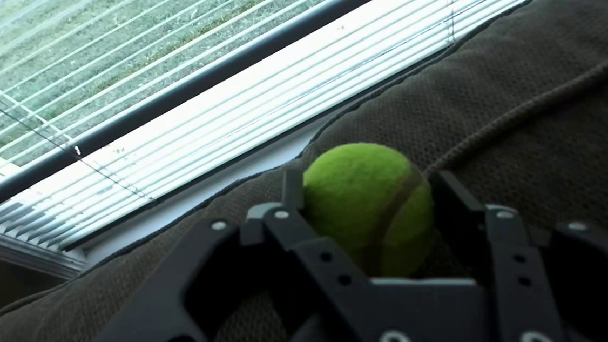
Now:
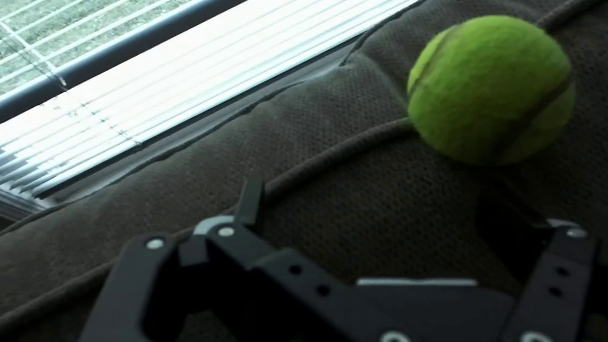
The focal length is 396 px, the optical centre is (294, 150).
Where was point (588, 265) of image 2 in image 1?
on the gripper
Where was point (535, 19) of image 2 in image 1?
[466, 134]
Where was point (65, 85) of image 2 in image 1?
[79, 154]
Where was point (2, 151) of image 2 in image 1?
[32, 210]
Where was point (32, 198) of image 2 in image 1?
[59, 250]
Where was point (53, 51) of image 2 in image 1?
[69, 124]
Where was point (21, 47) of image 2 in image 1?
[39, 125]
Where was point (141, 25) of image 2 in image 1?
[147, 97]
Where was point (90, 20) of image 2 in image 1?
[100, 96]
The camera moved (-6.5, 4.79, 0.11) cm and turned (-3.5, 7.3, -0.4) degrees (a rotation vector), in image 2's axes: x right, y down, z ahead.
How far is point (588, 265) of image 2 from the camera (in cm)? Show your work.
Match in image 1: it moves with the camera, so can't triangulate
Depth ~ 9.5 cm
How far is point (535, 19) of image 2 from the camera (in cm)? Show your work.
Match in image 1: (466, 134)
Lens distortion: small
With the camera's turn undone = (466, 134) rotated by (3.5, -7.3, 0.4) degrees = (410, 112)
Shift in x = 410 - 535 = -125 px
Pixels from centre = 410 - 294 = 116 px
Depth = (focal length * move right - pixels from centre * move ahead) / shift = (396 * (-6.5) - 116 * 0.11) / (-125) = (-2574 - 12.76) / (-125) = -2586.76 / (-125) = 20.7 cm
